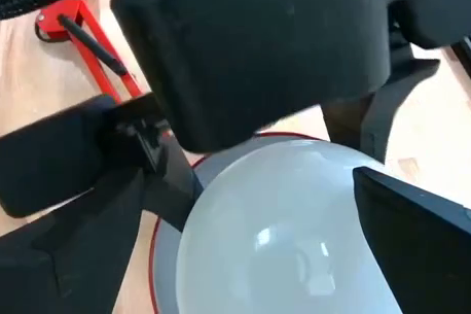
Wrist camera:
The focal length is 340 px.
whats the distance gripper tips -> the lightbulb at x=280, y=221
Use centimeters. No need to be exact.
Right now, the lightbulb at x=280, y=221 is 2 cm from the gripper tips.
